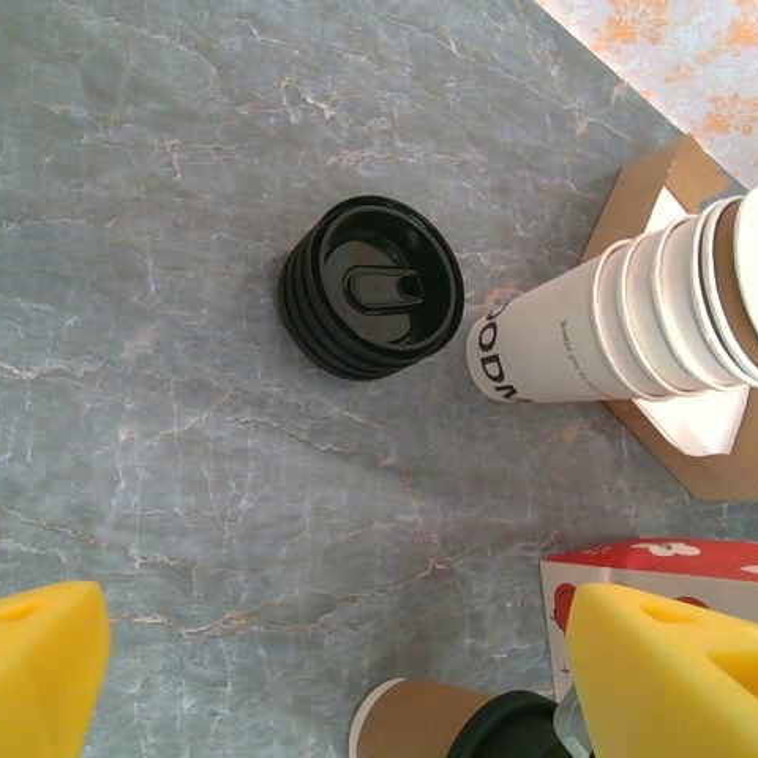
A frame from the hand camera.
**Sideways move to line up with the cup at [534, 348], please.**
0.110 m to the right

**What is the depth gap between the gripper fingertips and the cup at [534, 348], along the approach direction only?**
around 0.253 m

